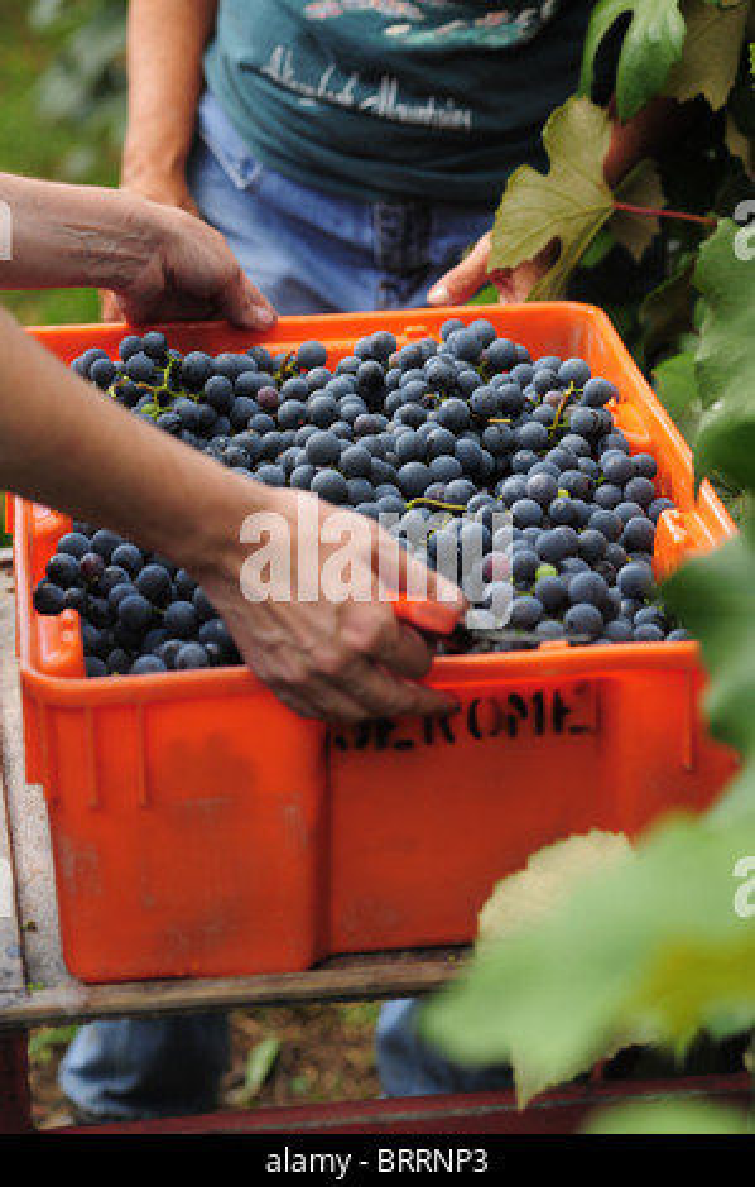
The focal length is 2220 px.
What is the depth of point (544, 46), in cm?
183.0
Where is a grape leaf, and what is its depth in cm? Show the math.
Pixel: (556, 198)
Opposite edges: (531, 299), (594, 104)
Apparent size = sqrt((594 - 531)^2 + (299 - 104)^2) = 205 px
True size: about 16.2 cm
Depth = focal length * true size / apparent size = 2220 * 16.2 / 205 = 175.4 cm
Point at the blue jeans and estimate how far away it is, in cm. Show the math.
Pixel: (296, 284)
Opposite edges: (205, 1109), (319, 193)
Apparent size = sqrt((319 - 205)^2 + (1109 - 193)^2) = 923 px
True size: about 81.9 cm
Depth = focal length * true size / apparent size = 2220 * 81.9 / 923 = 197.0 cm
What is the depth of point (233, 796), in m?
1.285
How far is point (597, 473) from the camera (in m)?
1.469
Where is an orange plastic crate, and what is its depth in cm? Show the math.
Pixel: (367, 799)
Opposite edges: (59, 875), (731, 531)
Apparent size = sqrt((731 - 59)^2 + (875 - 531)^2) = 755 px
True size: about 44.4 cm
Depth = focal length * true size / apparent size = 2220 * 44.4 / 755 = 130.6 cm
